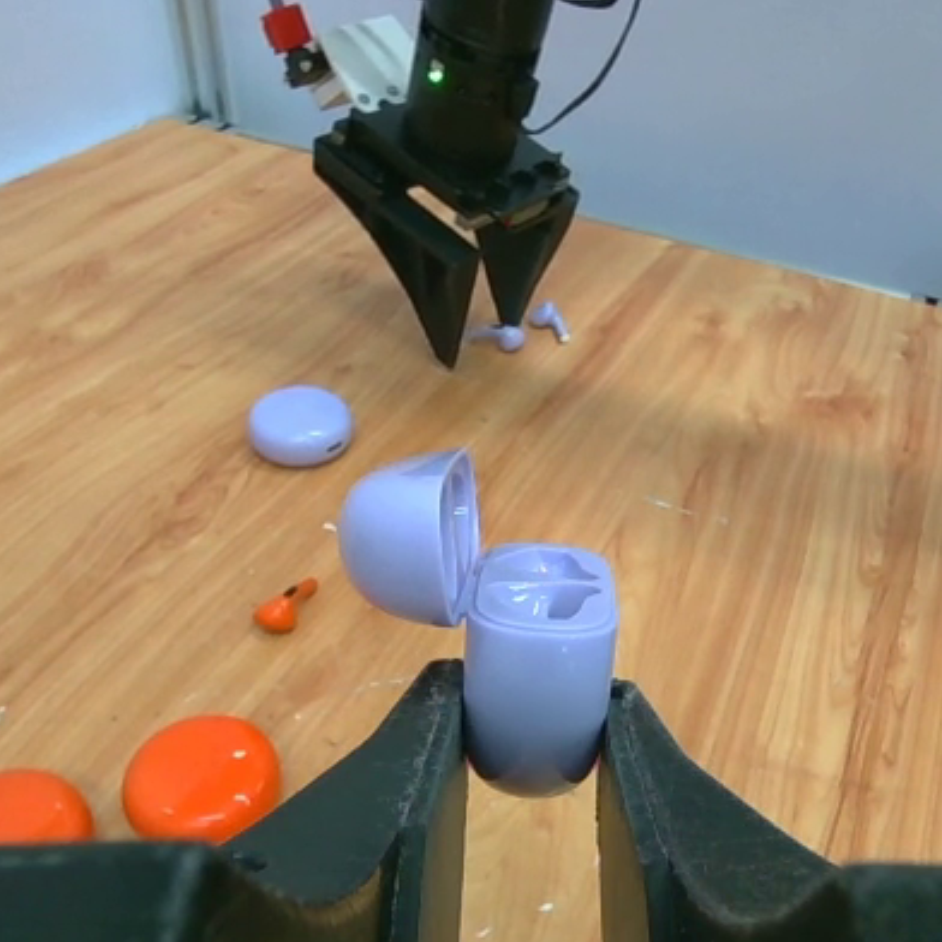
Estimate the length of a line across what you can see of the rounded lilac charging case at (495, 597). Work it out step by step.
Real span ~ 4.8 cm
Edge pixels: (406, 459), (597, 753)
Span in pixels = sqrt((597 - 406)**2 + (753 - 459)**2) = 351 px
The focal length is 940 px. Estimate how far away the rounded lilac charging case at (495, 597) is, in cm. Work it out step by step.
Distance from the camera = focal length * real span / span in pixels = 940 * 4.8 / 351 = 12.9 cm
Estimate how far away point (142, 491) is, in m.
0.425
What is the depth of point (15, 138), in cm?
69.1
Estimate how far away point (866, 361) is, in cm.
56.2
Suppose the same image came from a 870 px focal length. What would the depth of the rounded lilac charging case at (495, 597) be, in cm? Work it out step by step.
Distance from the camera = focal length * real span / span in pixels = 870 * 4.8 / 351 = 11.9 cm
